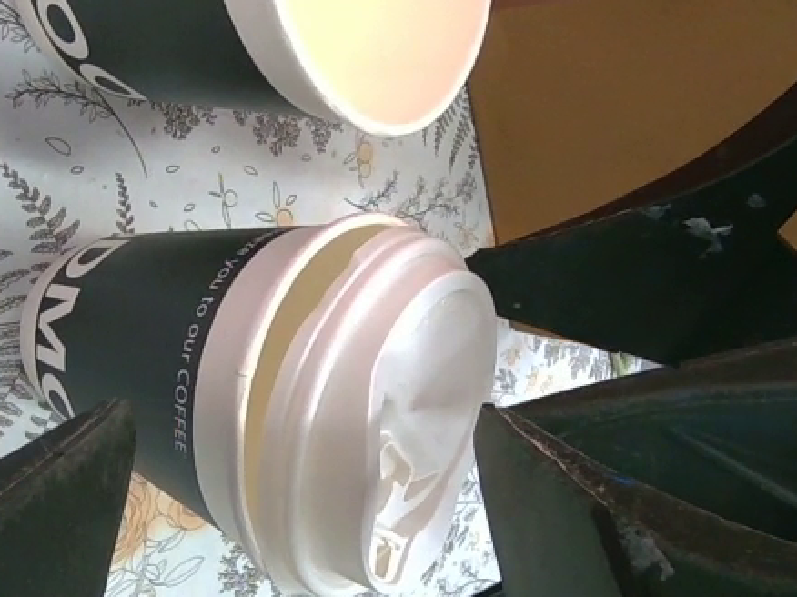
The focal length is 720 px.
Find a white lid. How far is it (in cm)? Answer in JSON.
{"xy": [384, 383], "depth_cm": 14.2}
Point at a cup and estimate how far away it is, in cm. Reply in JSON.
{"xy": [322, 4], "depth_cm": 14.5}
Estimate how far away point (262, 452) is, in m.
0.141
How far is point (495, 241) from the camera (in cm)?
44.7
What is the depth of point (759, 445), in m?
0.144
